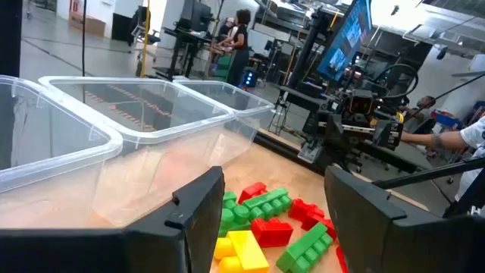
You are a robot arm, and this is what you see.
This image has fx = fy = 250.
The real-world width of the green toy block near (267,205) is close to 4.2 centimetres.
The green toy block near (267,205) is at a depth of 43.4 centimetres.
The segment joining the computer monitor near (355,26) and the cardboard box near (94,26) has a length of 489.6 centimetres.
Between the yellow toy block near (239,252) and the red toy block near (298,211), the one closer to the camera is the yellow toy block.
